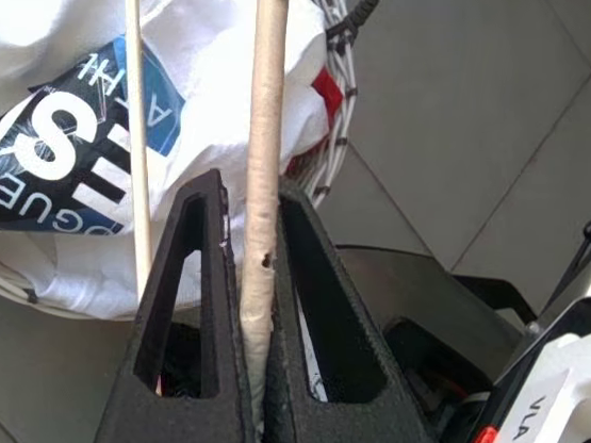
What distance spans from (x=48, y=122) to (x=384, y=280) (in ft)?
1.326

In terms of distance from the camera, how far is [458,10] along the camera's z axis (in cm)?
121.6

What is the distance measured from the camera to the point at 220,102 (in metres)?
0.387

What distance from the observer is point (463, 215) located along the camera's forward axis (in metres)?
1.133

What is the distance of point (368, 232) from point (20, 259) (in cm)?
68.1

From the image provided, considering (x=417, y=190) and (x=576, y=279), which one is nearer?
(x=576, y=279)

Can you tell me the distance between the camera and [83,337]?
73.4 centimetres

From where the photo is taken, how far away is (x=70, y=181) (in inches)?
13.72

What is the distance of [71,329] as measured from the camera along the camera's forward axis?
727mm

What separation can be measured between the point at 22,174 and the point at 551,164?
1.109 m

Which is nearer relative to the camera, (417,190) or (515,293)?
(515,293)

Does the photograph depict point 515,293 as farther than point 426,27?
No

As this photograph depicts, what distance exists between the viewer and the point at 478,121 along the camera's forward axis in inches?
47.03

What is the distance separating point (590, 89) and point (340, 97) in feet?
3.286

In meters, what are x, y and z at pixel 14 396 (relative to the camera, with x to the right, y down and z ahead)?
(-0.290, 0.182, 0.677)

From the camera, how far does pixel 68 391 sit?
71.3 cm

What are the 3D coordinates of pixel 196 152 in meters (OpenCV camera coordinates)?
(-0.055, -0.037, 0.372)
